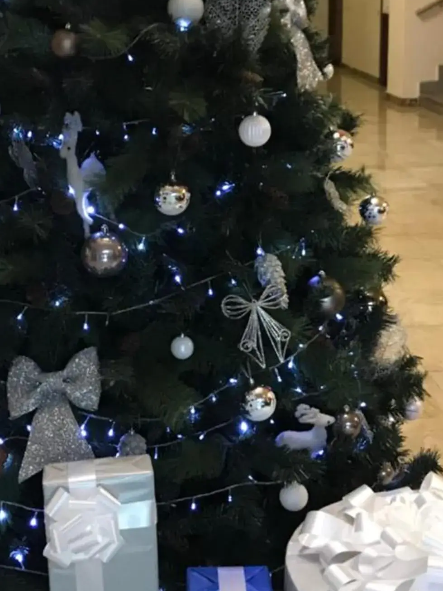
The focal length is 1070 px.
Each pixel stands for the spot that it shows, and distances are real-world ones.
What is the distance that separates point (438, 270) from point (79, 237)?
3062 millimetres

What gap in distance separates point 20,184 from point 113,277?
28 cm

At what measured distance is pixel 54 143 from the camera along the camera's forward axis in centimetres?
214

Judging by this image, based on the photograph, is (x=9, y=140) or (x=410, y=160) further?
(x=410, y=160)

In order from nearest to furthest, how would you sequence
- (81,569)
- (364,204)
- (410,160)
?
(81,569) < (364,204) < (410,160)

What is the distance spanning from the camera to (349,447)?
249 centimetres

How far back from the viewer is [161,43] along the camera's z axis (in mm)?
1996

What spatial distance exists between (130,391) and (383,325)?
2.22ft

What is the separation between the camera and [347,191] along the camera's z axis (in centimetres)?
241

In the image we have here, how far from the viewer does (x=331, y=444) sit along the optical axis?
2.44 meters

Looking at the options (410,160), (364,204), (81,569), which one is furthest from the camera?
(410,160)

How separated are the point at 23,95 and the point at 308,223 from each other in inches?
25.6

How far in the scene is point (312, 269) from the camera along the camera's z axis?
7.71 feet

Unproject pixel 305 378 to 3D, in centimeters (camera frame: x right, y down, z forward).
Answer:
(18, 18, 233)

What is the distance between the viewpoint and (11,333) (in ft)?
7.23

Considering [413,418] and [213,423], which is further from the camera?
[413,418]

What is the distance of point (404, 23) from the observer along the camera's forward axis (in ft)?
32.7

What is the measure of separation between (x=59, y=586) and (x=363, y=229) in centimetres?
102

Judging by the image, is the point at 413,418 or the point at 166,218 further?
the point at 413,418

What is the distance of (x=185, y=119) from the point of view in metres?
1.98

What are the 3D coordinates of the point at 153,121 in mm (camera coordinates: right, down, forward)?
(-135, -344, 2099)

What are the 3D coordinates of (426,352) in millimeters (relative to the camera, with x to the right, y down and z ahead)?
(749, 204, 4002)

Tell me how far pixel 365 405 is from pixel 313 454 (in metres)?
0.18
